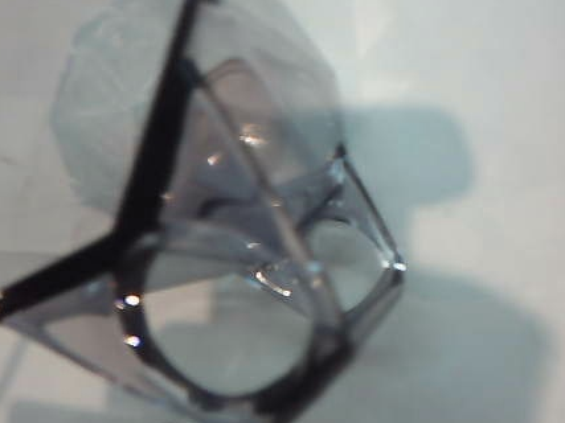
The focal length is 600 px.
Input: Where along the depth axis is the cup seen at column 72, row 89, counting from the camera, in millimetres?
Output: 207mm
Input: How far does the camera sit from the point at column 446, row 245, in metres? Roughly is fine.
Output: 0.16m
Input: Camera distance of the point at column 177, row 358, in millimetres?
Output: 185mm
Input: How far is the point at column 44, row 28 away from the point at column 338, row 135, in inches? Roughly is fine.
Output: 5in
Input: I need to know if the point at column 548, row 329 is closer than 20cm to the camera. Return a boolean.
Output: true
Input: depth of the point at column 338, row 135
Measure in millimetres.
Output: 171mm
